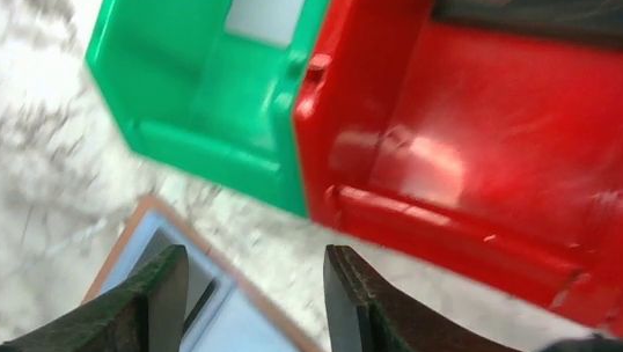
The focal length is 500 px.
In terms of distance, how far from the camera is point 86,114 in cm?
34.8

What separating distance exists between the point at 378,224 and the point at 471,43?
10.1 cm

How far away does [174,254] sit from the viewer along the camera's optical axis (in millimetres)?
130

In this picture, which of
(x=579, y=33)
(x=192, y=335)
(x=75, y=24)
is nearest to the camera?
(x=579, y=33)

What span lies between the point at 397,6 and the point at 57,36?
0.278 meters

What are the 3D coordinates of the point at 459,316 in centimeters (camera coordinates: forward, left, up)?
(23.0, -6.7, -6.4)

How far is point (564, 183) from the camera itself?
0.719ft

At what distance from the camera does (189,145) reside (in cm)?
25.1

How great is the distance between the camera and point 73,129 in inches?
13.82

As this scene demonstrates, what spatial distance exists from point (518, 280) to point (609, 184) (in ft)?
0.199

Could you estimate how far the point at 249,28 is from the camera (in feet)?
0.965

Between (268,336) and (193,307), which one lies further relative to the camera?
(193,307)

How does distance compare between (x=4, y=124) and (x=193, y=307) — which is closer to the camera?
(x=193, y=307)

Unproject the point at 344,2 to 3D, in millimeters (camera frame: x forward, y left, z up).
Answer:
(185, -12, 63)

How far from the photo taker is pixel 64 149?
13.86 inches

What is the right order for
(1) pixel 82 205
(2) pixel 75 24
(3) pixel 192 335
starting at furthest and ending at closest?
(2) pixel 75 24, (1) pixel 82 205, (3) pixel 192 335

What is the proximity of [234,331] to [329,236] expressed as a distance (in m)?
0.073

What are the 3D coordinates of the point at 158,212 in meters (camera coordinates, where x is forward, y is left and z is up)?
(0.307, 0.096, -0.023)

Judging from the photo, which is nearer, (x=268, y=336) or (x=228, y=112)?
(x=268, y=336)

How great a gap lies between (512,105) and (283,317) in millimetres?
153

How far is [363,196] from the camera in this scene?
207 mm

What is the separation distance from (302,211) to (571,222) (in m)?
0.114

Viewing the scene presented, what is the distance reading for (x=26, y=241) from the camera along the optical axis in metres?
0.357
